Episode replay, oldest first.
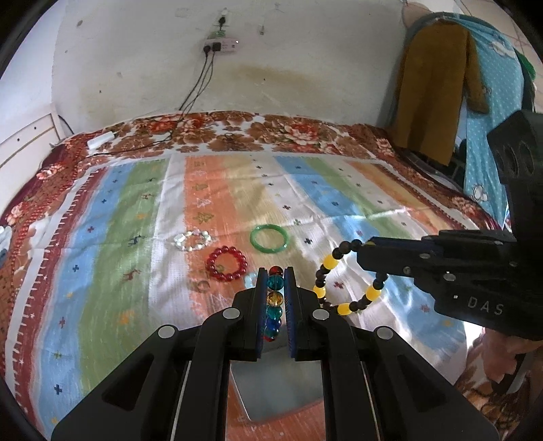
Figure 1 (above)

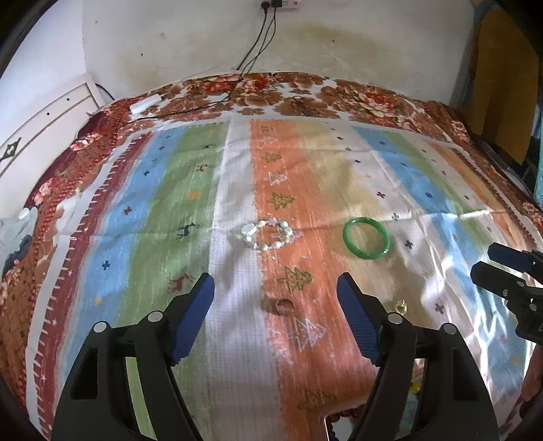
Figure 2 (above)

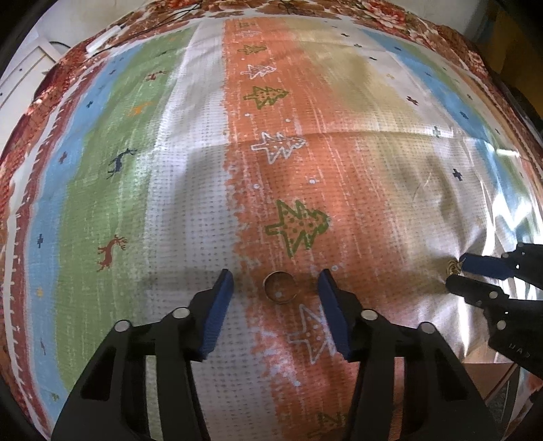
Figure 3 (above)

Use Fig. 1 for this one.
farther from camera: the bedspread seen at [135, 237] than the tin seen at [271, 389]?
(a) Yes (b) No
(a)
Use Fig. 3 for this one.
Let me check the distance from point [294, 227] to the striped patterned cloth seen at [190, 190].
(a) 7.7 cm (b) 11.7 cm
(a)
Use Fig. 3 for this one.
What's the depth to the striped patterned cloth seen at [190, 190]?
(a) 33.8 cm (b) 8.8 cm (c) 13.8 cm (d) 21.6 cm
(c)
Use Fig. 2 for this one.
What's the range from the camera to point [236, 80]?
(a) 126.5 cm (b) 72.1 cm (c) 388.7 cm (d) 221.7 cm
(b)
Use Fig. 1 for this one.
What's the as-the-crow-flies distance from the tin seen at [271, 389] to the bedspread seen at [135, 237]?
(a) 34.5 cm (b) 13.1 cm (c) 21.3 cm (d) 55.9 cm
(a)
